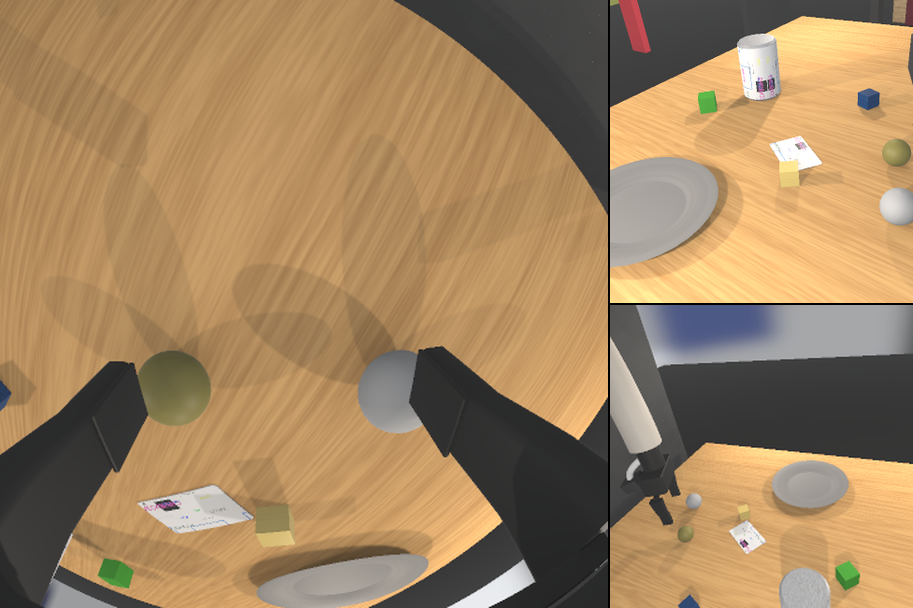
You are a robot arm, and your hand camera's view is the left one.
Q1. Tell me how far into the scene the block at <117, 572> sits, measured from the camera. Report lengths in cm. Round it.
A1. Close to 22 centimetres.

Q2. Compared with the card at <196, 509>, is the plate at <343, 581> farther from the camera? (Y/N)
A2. Y

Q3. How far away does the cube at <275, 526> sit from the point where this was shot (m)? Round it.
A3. Somewhere near 0.18 metres.

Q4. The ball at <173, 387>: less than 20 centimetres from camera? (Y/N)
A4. Y

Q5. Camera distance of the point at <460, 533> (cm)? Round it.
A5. Somewhere near 27 centimetres.

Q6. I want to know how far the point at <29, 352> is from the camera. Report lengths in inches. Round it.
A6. That's 6 inches.

